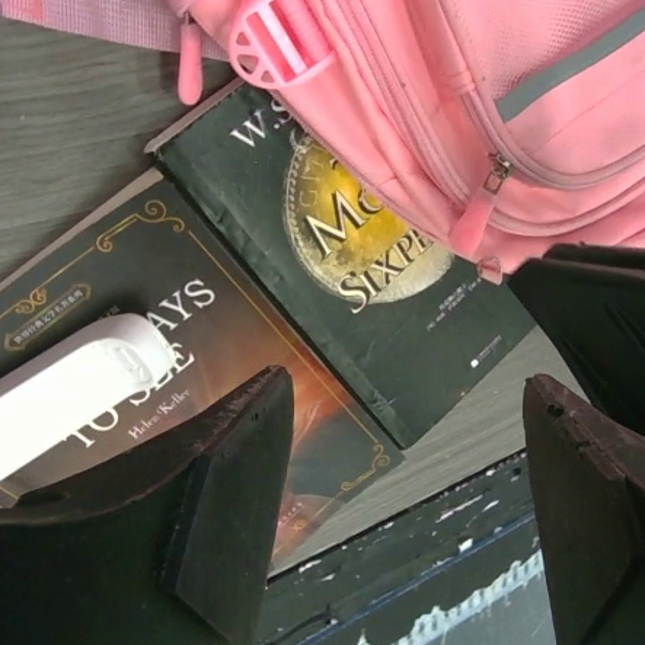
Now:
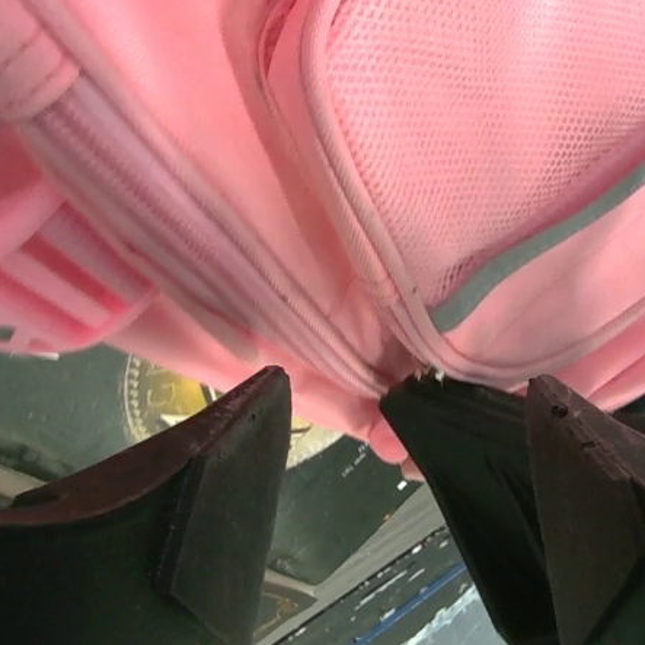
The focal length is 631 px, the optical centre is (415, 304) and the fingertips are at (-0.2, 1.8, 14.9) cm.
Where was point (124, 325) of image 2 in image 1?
[313, 75]
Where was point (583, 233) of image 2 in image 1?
[595, 70]
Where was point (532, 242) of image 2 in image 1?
[561, 67]
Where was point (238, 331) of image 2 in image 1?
[376, 106]
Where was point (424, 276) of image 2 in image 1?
[490, 75]
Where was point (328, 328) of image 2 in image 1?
[431, 126]
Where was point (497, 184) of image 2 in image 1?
[529, 16]
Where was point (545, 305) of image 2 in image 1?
[576, 126]
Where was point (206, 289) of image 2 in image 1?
[360, 55]
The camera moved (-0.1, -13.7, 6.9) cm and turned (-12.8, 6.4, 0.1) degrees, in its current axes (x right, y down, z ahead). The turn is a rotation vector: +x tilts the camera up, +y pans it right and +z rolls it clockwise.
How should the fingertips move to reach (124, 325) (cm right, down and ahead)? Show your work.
Same point in image 1: (313, 75)
Lens distortion: small
Corrected for the turn = (313, 75) rotated by (12.8, -6.4, -0.1) degrees = (221, -111)
Shift in y = -111 - 325 = -436 px
Pixels from centre = -111 - 304 = -415 px
Depth = (focal length * move down - pixels from centre * move ahead) / shift = (631 * (-13.7) - (-415) * 6.9) / (-436) = (-8644.7 - (-2863.5)) / (-436) = -5781.2 / (-436) = 13.3 cm
Right of the camera = (x - centre x) * depth / focal length = (124 - 415) * 13.3 / 631 = -6.1 cm
Down from the camera = (y - centre y) * depth / focal length = (325 - 304) * 13.3 / 631 = 0.4 cm
Offset = (right, down, depth) - fingertips = (-6.1, 0.4, 13.3) - (-0.2, 1.8, 14.9) = (-5.9, -1.4, -1.6) cm
Between the fingers? no
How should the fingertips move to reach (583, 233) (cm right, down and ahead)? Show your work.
Same point in image 1: (595, 70)
Lens distortion: small
Corrected for the turn = (595, 70) rotated by (12.8, -6.4, -0.1) degrees = (536, -99)
Shift in y = -99 - 233 = -332 px
Pixels from centre = -99 - 304 = -403 px
Depth = (focal length * move down - pixels from centre * move ahead) / shift = (631 * (-13.7) - (-403) * 6.9) / (-332) = (-8644.7 - (-2780.7)) / (-332) = -5864 / (-332) = 17.7 cm
Right of the camera = (x - centre x) * depth / focal length = (583 - 415) * 17.7 / 631 = 4.7 cm
Down from the camera = (y - centre y) * depth / focal length = (233 - 304) * 17.7 / 631 = -2.0 cm
Offset = (right, down, depth) - fingertips = (4.7, -2.0, 17.7) - (-0.2, 1.8, 14.9) = (4.9, -3.8, 2.8) cm
Between the fingers? no
